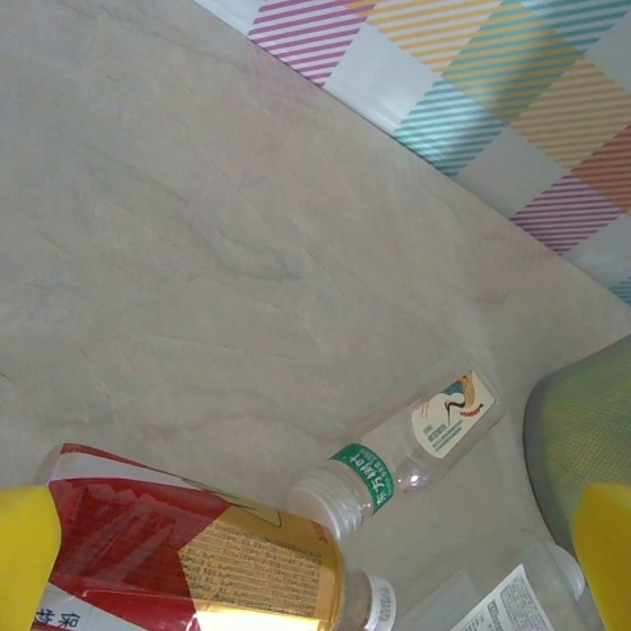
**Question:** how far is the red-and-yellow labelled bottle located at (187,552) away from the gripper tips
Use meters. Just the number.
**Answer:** 0.139

